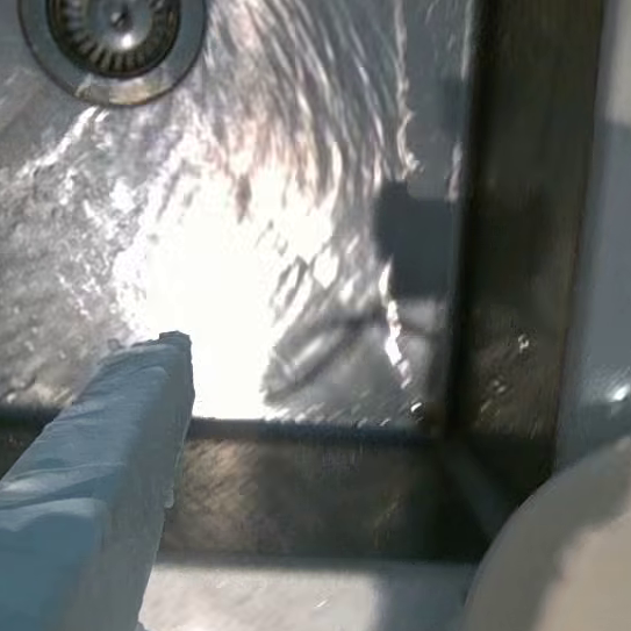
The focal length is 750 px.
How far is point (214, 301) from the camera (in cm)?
51.7
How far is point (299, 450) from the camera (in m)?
0.510
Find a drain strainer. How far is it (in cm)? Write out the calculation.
Pixel: (114, 41)
Opposite edges: (31, 48), (199, 48)
Span in pixels = 199 - 31 = 168 px
True span ≈ 10.5 cm
Distance from the camera = focal length * true span / span in pixels = 750 * 10.5 / 168 = 46.9 cm
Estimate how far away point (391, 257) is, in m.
0.514
